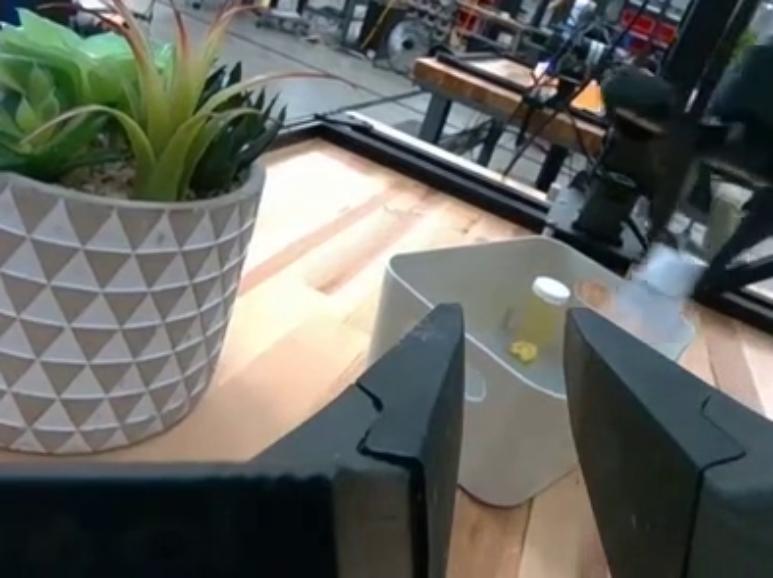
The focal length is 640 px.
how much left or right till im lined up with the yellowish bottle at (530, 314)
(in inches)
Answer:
Roughly 1.4 in to the right.
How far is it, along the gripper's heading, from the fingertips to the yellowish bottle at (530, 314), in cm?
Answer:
31.2 cm forward.
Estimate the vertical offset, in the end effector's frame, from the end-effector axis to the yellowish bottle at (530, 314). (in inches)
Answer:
Go 6.1 in down.
